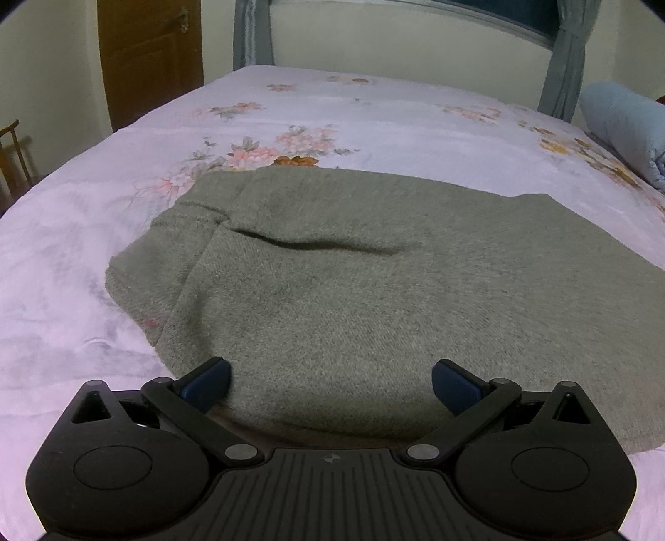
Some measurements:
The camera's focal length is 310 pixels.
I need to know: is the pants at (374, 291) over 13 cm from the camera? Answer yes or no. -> Yes
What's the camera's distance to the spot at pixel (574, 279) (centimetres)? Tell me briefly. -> About 19.1 cm.
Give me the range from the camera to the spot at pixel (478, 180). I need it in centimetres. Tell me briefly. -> Its depth is about 31.3 cm.
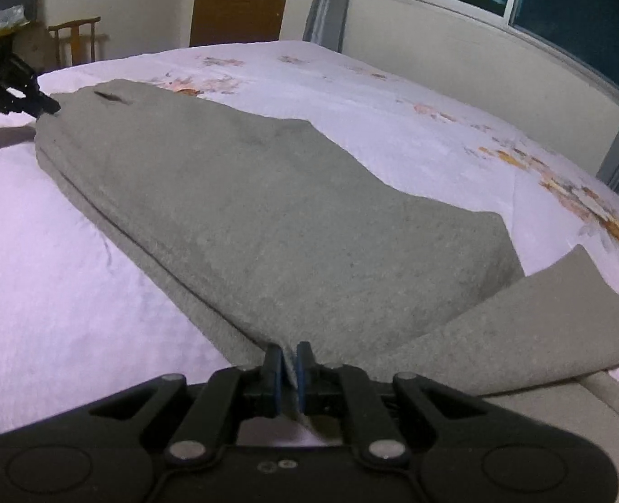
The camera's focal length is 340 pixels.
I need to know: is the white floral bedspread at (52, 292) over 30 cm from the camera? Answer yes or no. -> No
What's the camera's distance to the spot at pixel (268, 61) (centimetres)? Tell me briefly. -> About 81.9 cm.
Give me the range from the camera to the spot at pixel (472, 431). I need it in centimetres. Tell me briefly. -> Its depth is about 5.7 cm.
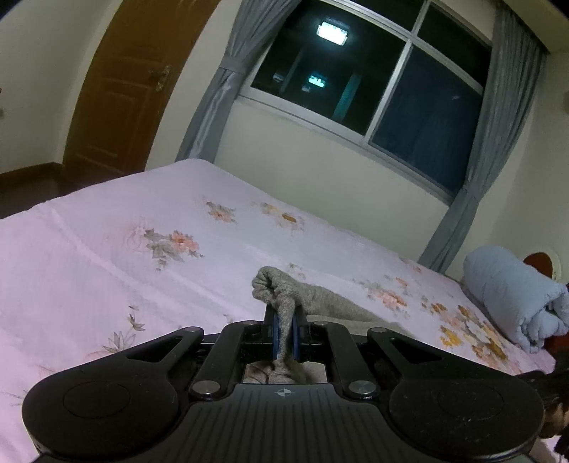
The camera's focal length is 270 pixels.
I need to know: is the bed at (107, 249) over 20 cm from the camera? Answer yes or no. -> Yes
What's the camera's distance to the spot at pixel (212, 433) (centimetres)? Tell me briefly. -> About 4.4 cm.
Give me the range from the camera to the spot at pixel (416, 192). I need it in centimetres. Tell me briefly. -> Its depth is about 155.0 cm.
